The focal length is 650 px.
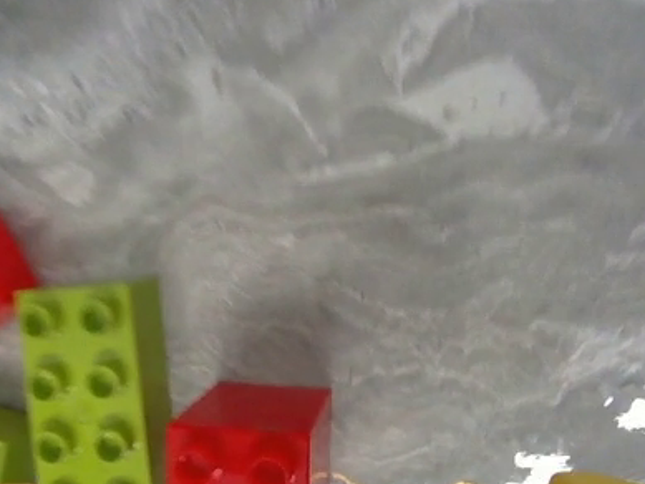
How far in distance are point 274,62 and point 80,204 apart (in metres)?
0.07

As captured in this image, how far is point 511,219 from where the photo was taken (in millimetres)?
162

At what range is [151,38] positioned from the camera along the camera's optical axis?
0.567 feet

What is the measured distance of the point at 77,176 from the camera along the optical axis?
177mm

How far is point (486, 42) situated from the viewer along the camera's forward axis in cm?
16.1

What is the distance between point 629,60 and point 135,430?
0.490 ft

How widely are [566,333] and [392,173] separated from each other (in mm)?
58

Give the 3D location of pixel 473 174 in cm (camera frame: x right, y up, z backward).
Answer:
(3.7, 1.6, -16.3)

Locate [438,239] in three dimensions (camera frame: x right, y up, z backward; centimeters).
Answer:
(2.9, 0.0, -16.5)

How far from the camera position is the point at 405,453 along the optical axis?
0.17 metres

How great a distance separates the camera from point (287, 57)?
0.17 metres

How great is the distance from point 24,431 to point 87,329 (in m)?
0.04

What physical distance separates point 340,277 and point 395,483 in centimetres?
5.6

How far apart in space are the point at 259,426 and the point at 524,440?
70mm

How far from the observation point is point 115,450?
15.8 centimetres

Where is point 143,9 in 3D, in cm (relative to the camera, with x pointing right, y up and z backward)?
(-4.8, 6.2, -17.3)

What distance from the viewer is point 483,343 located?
16.4 centimetres

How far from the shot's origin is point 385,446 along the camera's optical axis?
0.17 m
